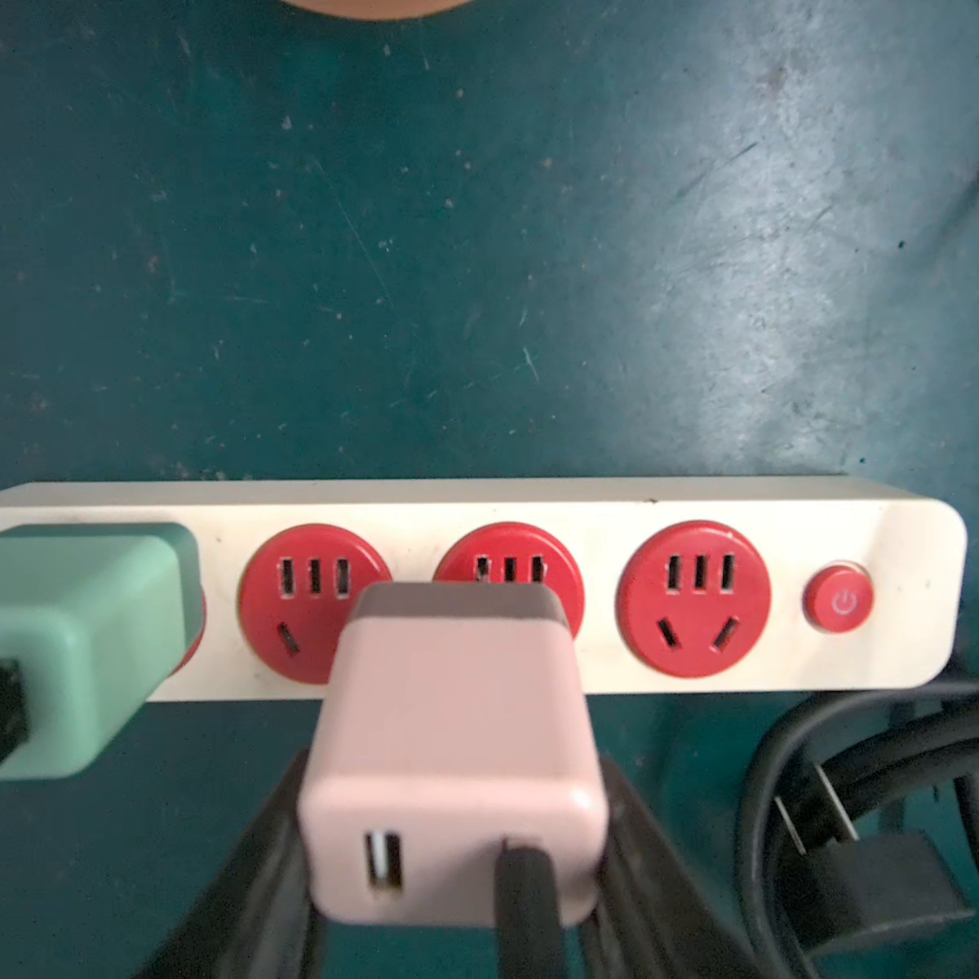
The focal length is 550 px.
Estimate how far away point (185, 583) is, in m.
0.117
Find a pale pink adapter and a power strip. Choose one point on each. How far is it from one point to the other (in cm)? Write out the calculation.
Pale pink adapter: pixel (455, 763), depth ≈ 6.9 cm
Power strip: pixel (835, 532), depth ≈ 13.2 cm
Offset in the image plane ≈ 9.4 cm
Depth offset = 13.2 − 6.9 = 6.3 cm
Distance = √(offset in the image plane² + depth offset²) = √(9.4² + 6.3²) = 11.3 cm
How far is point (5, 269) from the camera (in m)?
0.140
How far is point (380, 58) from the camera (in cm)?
13.8
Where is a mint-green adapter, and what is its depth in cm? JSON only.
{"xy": [79, 603], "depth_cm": 8.4}
